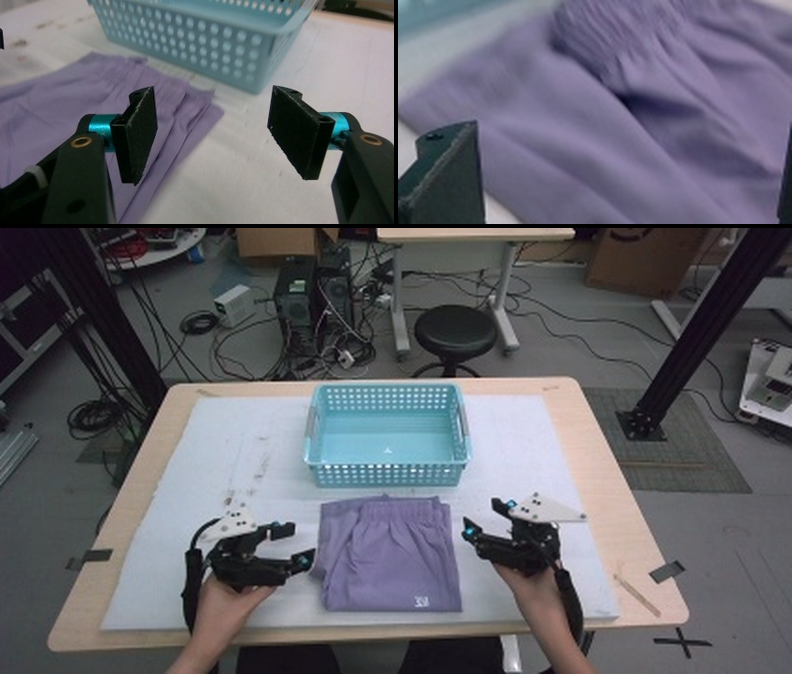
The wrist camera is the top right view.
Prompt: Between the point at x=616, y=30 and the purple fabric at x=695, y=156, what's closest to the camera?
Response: The nearer one is the purple fabric at x=695, y=156.

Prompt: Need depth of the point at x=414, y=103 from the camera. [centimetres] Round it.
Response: I'd say 19 centimetres.

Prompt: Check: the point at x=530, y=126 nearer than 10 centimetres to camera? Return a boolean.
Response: False

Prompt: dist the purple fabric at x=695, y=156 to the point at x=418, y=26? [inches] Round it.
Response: About 6 inches apart.

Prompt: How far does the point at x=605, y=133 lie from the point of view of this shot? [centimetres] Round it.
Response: I'd estimate 18 centimetres.

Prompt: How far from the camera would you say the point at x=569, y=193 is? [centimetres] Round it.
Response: Looks like 16 centimetres.

